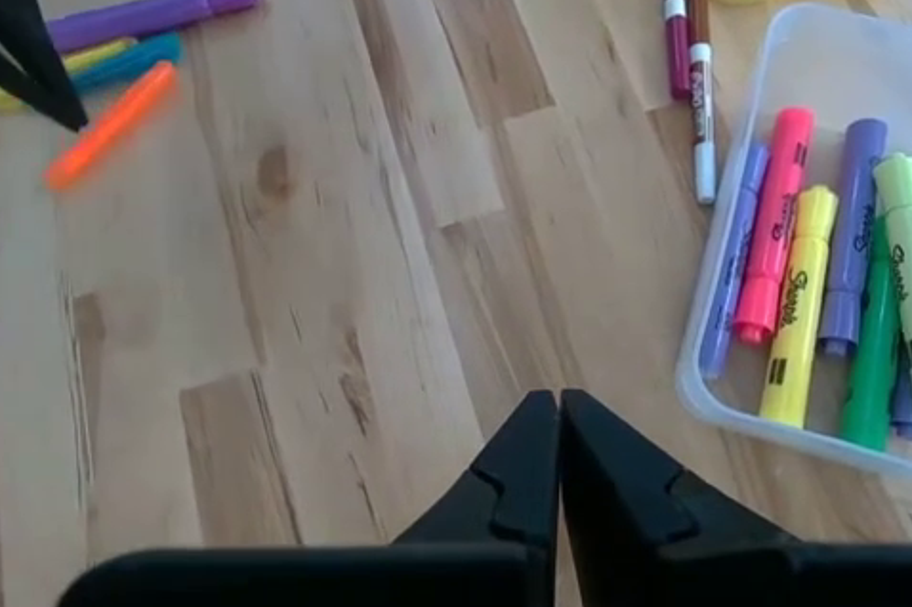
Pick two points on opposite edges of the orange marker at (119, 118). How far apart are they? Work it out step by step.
True size ~ 9.2 cm
Endpoints: (49, 187), (174, 66)
Apparent size = sqrt((174 - 49)**2 + (187 - 66)**2) = 174 px
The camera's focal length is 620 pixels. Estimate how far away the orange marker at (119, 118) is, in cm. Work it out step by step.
Distance from the camera = focal length * true size / apparent size = 620 * 9.2 / 174 = 32.8 cm
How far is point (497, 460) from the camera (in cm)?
7.7
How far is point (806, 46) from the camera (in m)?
0.283
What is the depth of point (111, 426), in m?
0.286
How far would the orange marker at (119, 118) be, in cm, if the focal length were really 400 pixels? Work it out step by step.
Distance from the camera = focal length * true size / apparent size = 400 * 9.2 / 174 = 21.1 cm
